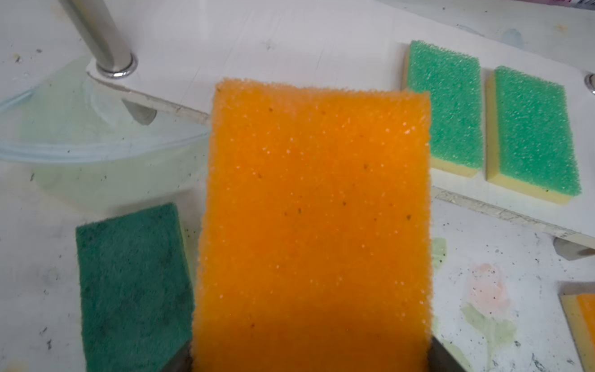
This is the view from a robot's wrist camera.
Prompt: Who is nearer to the camera, the spot at pixel (531,38) or the spot at pixel (383,174)?
Response: The spot at pixel (383,174).

Prompt: How far is the spot at pixel (245,39) from where the picture was taken (cm)?
Response: Roughly 28.7 cm.

Prompt: distance from camera to the spot at pixel (148,144) (cm)?
Response: Roughly 30.6 cm.

Prompt: How far would I have to move to get from the spot at pixel (148,144) to the spot at pixel (531,38) in a straight line (cm)?
Response: Roughly 55.0 cm.

Prompt: Find the distance between the spot at pixel (165,213) and the camera. (Unit: cm)
Response: Roughly 24.0 cm.

